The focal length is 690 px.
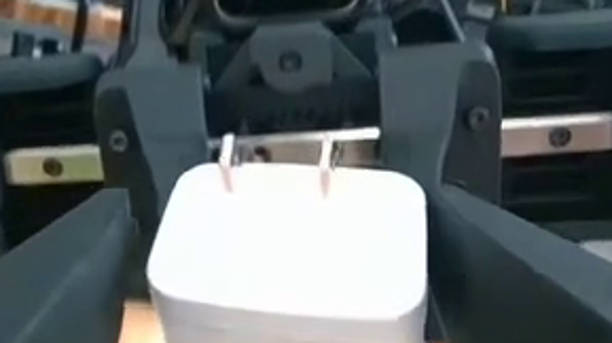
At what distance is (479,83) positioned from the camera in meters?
0.170

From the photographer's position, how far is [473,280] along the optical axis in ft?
0.305

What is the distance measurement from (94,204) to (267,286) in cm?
2.7

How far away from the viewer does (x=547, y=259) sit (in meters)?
0.083

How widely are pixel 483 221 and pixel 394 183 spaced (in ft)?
0.046

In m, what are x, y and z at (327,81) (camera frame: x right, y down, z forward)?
(0.005, -0.025, 0.190)

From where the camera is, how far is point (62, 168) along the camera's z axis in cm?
19.1

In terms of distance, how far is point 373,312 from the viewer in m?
0.089

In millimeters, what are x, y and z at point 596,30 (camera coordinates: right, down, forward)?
(74, -37, 184)

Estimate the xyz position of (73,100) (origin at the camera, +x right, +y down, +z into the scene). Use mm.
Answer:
(-66, -20, 188)

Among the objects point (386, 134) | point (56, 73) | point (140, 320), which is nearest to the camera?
point (386, 134)

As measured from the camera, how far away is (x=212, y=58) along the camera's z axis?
196 mm

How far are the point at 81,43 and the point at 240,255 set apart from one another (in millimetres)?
1372

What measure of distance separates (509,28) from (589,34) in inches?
0.77

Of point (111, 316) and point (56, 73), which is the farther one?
point (56, 73)

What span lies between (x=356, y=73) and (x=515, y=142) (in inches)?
1.84

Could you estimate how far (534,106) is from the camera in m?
0.198

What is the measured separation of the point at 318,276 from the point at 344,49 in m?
0.109

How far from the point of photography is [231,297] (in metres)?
0.091

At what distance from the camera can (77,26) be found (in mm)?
1350

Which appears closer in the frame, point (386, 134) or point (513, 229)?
point (513, 229)

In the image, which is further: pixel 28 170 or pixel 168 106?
pixel 28 170

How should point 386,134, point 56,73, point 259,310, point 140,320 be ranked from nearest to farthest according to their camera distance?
point 259,310
point 386,134
point 56,73
point 140,320
